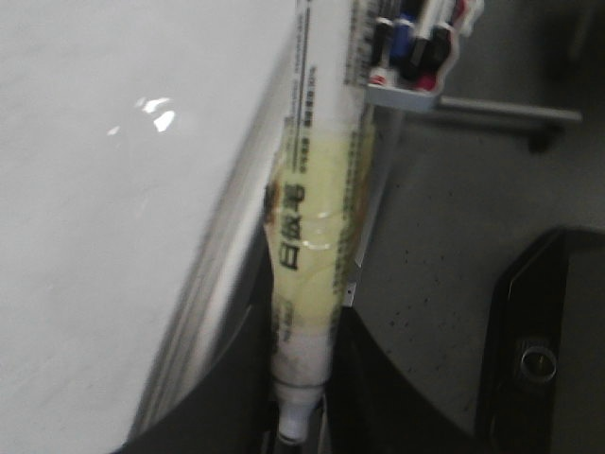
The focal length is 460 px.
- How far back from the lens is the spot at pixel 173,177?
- 16.2 cm
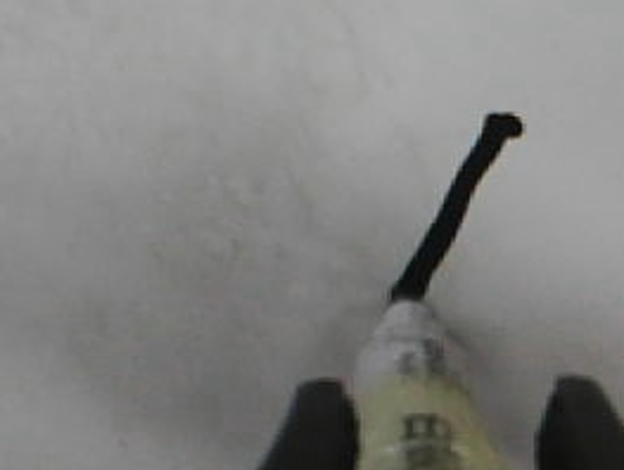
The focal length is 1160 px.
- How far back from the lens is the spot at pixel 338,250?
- 18.9 cm
